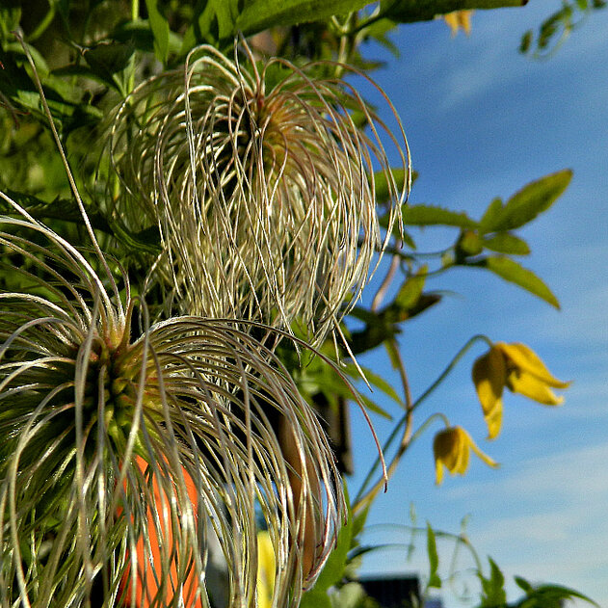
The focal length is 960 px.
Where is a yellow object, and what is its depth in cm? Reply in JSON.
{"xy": [515, 379], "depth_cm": 36.1}
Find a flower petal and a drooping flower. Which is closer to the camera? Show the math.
Flower petal: at (490, 387), depth ≈ 36.4 cm
Drooping flower: at (257, 186), depth ≈ 24.3 cm
Compare the depths: 24.3 < 36.4
Closer: drooping flower
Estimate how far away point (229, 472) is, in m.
0.188
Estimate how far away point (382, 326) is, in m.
0.345
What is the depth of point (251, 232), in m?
0.239
